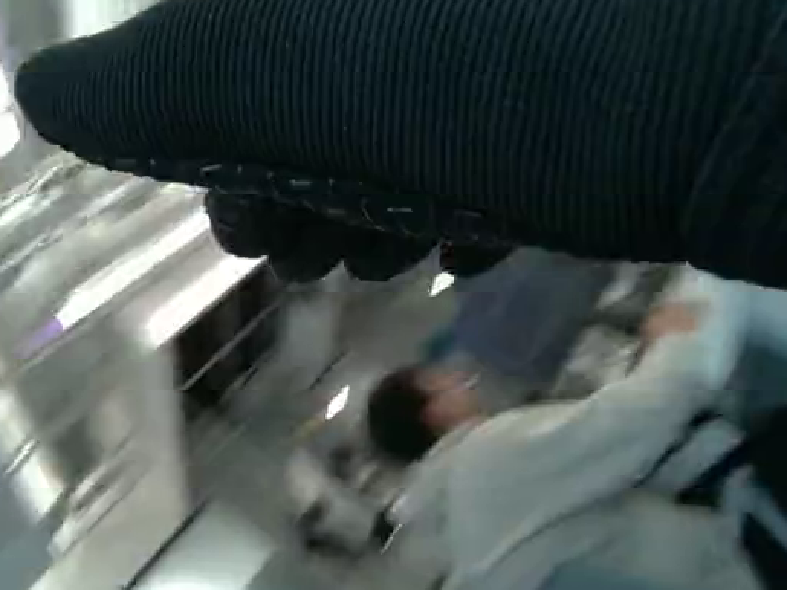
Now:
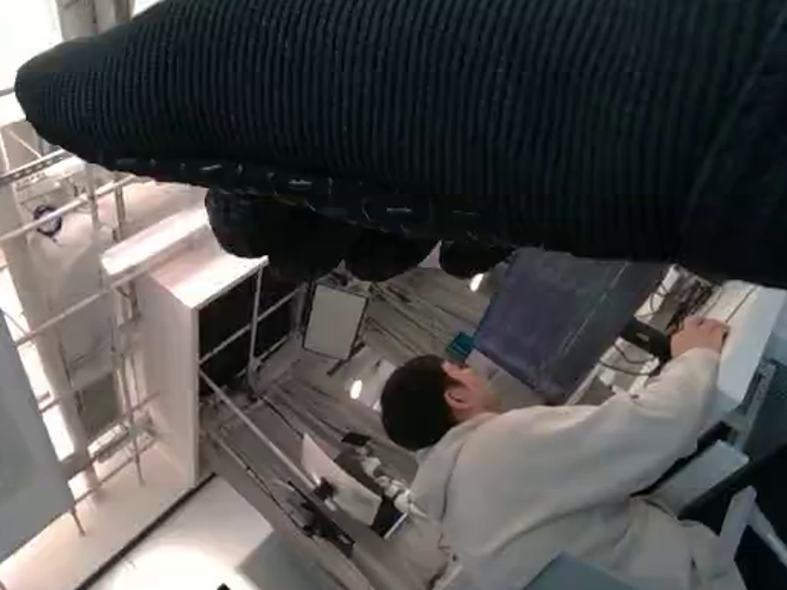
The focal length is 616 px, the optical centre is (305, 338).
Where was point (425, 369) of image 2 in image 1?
[408, 374]
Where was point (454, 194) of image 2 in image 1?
on the gripper
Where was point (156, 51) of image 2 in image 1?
on the gripper
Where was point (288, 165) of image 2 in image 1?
on the gripper
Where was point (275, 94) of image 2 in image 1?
on the gripper
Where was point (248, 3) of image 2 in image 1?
on the gripper
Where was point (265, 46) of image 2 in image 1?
on the gripper
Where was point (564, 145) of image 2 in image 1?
on the gripper
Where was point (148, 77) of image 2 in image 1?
on the gripper
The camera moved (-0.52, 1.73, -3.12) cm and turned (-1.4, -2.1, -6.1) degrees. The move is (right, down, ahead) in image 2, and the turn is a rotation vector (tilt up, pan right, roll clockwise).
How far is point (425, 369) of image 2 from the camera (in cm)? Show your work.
Same point in image 1: (408, 374)
Lens distortion: small
Without the rotation = (408, 374) rotated by (1.4, 2.1, 6.1) degrees = (428, 371)
Shift in x = 428 − 425 = 3 px, too small to triangulate
Estimated depth ≈ 117.8 cm
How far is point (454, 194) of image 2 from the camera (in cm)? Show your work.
Same point in image 1: it moves with the camera, so can't triangulate
Estimated depth ≈ 6.2 cm
